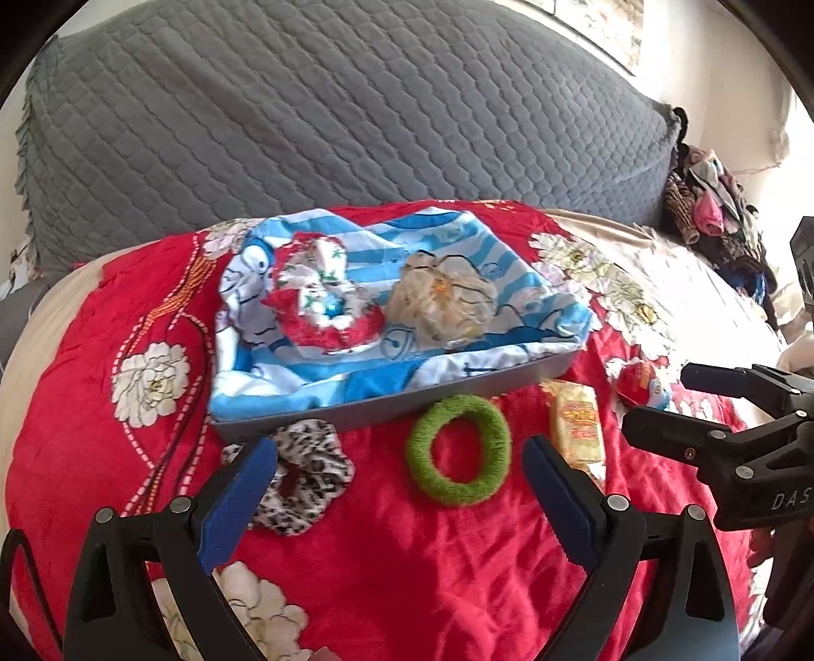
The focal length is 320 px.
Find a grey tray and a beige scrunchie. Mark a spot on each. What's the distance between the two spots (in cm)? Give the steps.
Grey tray: at (392, 407), depth ≈ 21.4 cm
Beige scrunchie: at (443, 300), depth ≈ 24.7 cm
Difference in the image plane ≈ 8.8 cm
Depth difference = 24.7 - 21.4 = 3.3 cm
Total distance = sqrt(difference in the image plane^2 + depth difference^2) = sqrt(8.8^2 + 3.3^2) = 9.4 cm
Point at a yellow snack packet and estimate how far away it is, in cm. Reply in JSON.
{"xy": [578, 425], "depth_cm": 20.4}
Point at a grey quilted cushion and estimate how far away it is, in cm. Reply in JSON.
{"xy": [331, 117], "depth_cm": 44.2}
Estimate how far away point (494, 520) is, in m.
0.175
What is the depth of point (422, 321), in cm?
24.2
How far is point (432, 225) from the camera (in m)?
0.346
